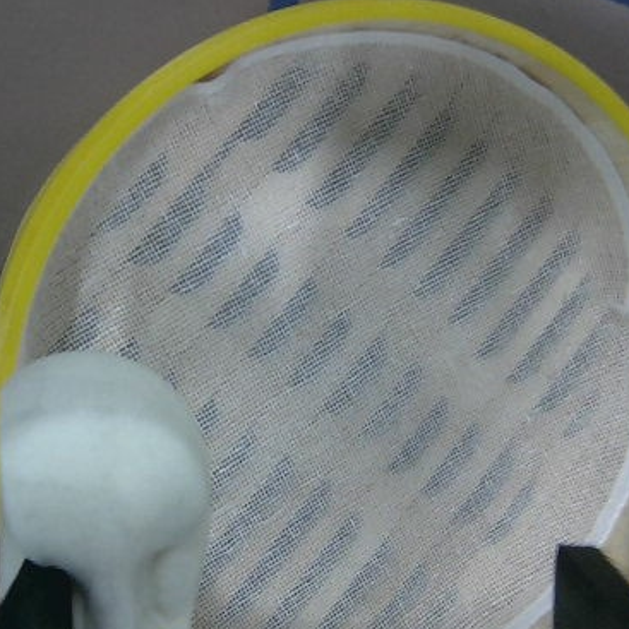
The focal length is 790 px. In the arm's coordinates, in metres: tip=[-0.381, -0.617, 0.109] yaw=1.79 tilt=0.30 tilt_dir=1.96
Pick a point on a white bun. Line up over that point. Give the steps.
White bun: at (103, 506)
Spot straight below the gripper: (204, 458)
Offset right in the picture ≈ -0.039 m
Offset up in the picture ≈ 0.016 m (measured in the arm's xy plane; from this camera angle, the point appears below the landing spot)
Picture right, in the arm's axes = (cos(yaw), sin(yaw)) = (cos(1.79), sin(1.79)) = (-0.217, 0.976)
Picture up, in the arm's axes = (-sin(yaw), cos(yaw)) = (-0.976, -0.217)
Move = offset right × picture right + offset up × picture up = -0.039 × (-0.217, 0.976) + 0.016 × (-0.976, -0.217) = (-0.007, -0.042) m
New position = tip + move = (-0.381, -0.617) + (-0.007, -0.042) = (-0.388, -0.659) m
Distance to move = √((-0.007)² + (-0.042)²) = 0.043 m
Lined up before moving (within 0.02 m)? 0.043 ≥ 0.02, so no
